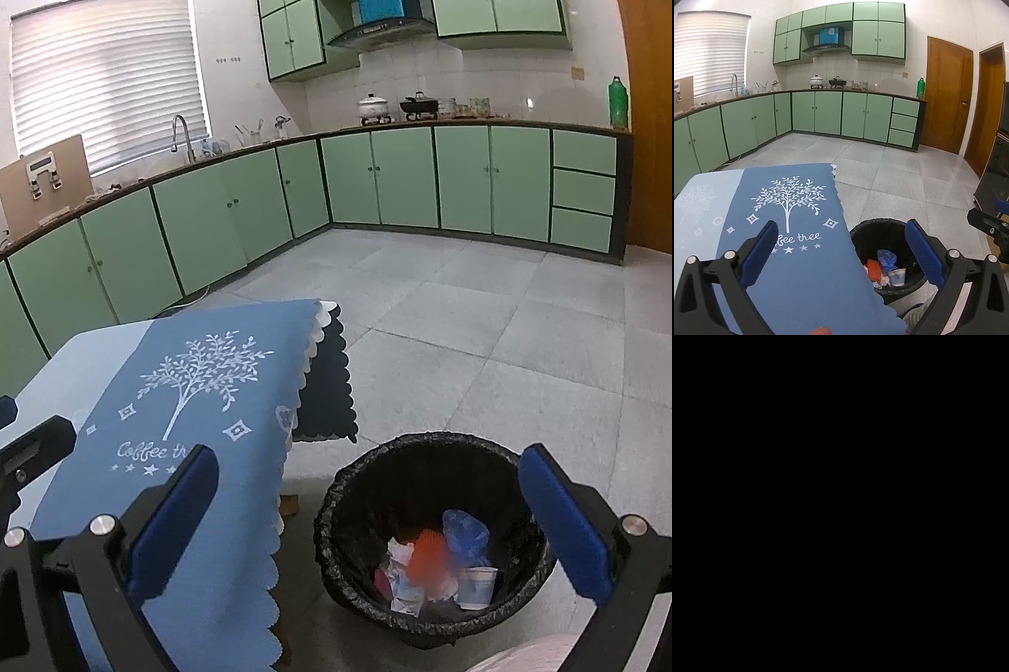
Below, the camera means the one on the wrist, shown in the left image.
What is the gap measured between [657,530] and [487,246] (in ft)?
6.030

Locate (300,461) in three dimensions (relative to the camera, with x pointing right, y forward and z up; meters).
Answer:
(-0.100, 0.956, -0.342)

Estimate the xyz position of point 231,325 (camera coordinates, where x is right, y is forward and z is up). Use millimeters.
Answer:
(-171, 581, 18)

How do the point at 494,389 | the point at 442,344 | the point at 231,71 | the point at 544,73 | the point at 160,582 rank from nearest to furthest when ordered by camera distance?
the point at 160,582 < the point at 494,389 < the point at 442,344 < the point at 544,73 < the point at 231,71

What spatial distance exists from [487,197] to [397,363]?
134.7cm

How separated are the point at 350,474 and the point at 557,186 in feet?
6.296

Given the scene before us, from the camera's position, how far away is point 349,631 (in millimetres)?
539

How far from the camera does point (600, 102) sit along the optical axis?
1516mm

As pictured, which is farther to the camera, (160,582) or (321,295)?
(321,295)

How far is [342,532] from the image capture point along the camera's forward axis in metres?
0.495

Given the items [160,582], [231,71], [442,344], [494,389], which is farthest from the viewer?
[231,71]

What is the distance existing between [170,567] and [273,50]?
335.4 centimetres

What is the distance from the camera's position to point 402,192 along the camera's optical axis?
2309 mm

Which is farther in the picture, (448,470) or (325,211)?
(325,211)

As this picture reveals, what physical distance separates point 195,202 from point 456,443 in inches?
75.89

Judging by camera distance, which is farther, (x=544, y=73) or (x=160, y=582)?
(x=544, y=73)

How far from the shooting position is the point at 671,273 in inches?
56.81

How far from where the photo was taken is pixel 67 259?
4.667 ft

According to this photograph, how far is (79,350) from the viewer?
2.058 feet

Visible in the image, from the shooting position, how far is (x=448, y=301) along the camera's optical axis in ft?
5.095

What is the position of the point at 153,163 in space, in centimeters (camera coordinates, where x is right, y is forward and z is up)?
(-114.2, 187.7, 105.9)

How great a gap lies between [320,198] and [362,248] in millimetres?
674

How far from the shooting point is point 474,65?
6.289ft
